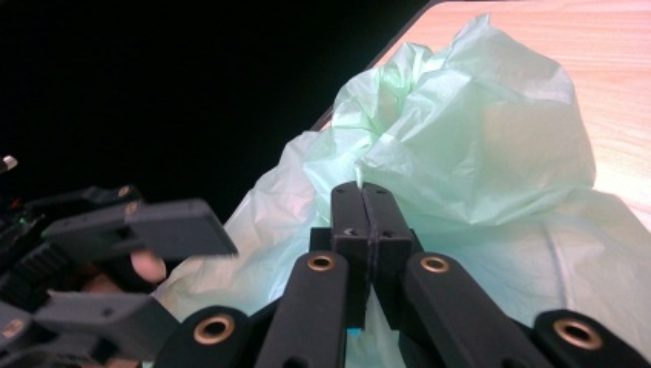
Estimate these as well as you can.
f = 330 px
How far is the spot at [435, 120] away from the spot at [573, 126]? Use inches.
2.4 inches.
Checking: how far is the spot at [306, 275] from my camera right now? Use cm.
6.7 centimeters.
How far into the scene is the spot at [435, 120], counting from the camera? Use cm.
13.0 centimeters.
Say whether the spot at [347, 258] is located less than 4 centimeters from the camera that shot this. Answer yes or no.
No.
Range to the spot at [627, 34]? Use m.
0.318 meters.
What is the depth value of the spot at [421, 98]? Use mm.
148 millimeters.
